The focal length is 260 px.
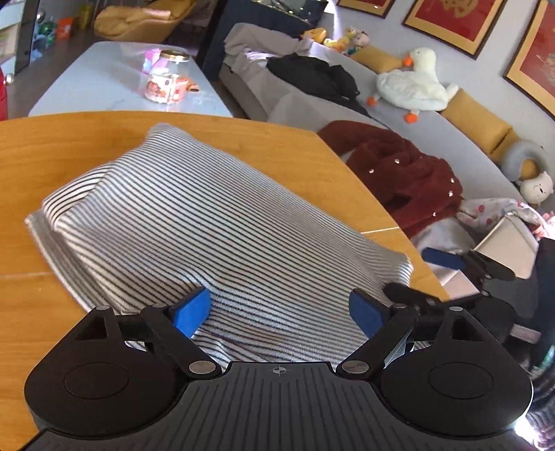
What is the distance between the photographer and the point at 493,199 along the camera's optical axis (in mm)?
697

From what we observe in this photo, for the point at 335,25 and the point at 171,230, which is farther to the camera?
the point at 335,25

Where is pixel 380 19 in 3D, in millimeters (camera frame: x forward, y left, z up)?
(1499, -854, 1746)

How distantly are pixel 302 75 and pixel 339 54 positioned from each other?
0.81 meters

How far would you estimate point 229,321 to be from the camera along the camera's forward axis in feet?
0.45

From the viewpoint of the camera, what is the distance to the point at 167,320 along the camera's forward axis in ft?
0.28

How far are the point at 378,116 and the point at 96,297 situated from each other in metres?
1.66

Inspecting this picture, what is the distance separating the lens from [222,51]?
1928 millimetres

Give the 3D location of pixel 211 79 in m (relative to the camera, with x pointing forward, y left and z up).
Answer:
(2.111, 0.625, 1.411)

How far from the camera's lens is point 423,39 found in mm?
1262

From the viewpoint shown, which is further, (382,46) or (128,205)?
(382,46)

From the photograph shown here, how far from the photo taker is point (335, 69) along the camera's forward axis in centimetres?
122.7

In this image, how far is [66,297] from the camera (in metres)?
0.13

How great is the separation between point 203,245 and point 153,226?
0.03 metres

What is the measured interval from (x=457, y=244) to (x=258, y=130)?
0.66m

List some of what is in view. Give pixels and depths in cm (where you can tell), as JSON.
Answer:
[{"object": "folded black-and-white striped garment", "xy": [194, 226], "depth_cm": 15.6}, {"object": "wooden table", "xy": [52, 146]}]

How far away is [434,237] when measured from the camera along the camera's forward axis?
0.68 metres

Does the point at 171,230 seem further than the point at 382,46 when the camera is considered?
No
